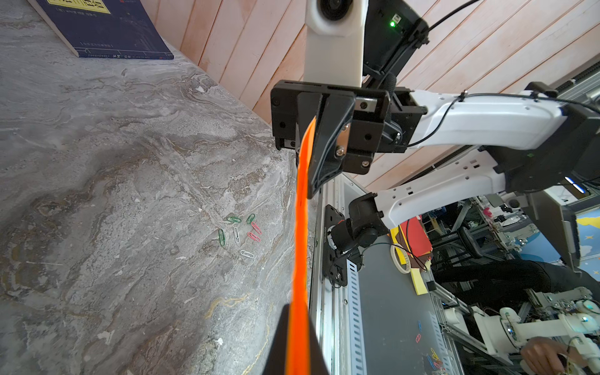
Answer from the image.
What's the depth of the surface at (63, 75) in this frame?
A) 48.6 cm
B) 116.4 cm
C) 31.4 cm
D) 75.2 cm
Answer: C
Given the surface at (345, 290) and the surface at (98, 193), return the one closer to the camera.
A) the surface at (98, 193)
B) the surface at (345, 290)
Answer: A
Let me know how far beyond the surface at (84, 227) the surface at (241, 326) sits along the viewing direction.
A) 5.3 cm
B) 3.5 cm
C) 8.0 cm
Answer: A
